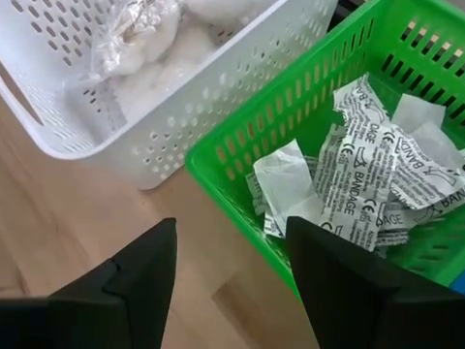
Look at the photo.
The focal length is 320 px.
Prompt: how far to strafe and how far to raise or lower to aim at the green basket at pixel (434,56)
A rough figure will do.
Response: To point right at the green basket at pixel (434,56), I need to shift 4 inches to the right and 2 inches up.

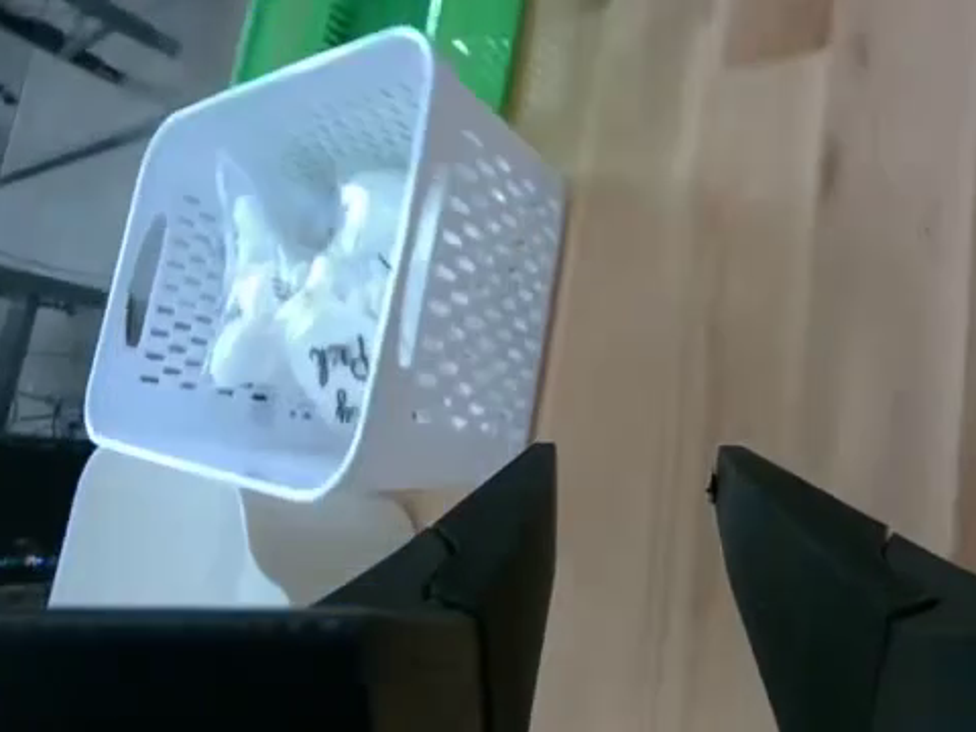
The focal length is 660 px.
Prompt: how far to strafe and how far to raise or lower to aim at the white perforated basket at pixel (367,108)
A rough figure will do.
Response: To point right at the white perforated basket at pixel (367,108), I need to shift 4 inches to the left and 3 inches up.

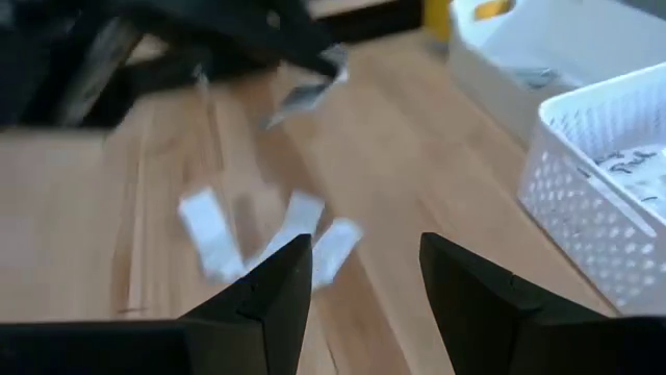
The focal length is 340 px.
Prompt: how far to strafe and how far to raise or lower to aim at the white lattice basket at pixel (605,119)
A rough figure will do.
Response: To point right at the white lattice basket at pixel (605,119), I need to shift 8 inches to the right and 1 inch up.

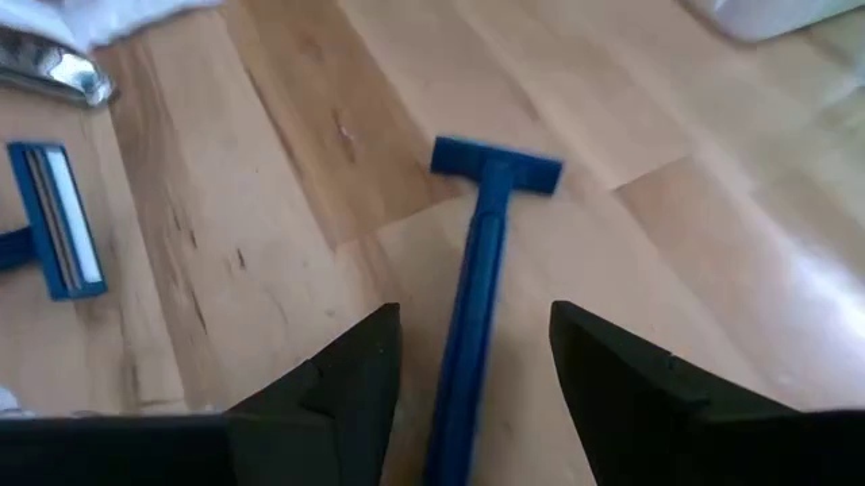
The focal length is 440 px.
Prompt: how far to strafe and how far to raise or lower to aim at the blue razor at pixel (56,242)
A rough figure will do.
Response: To point right at the blue razor at pixel (56,242), I need to shift 4 inches to the left and 1 inch up.

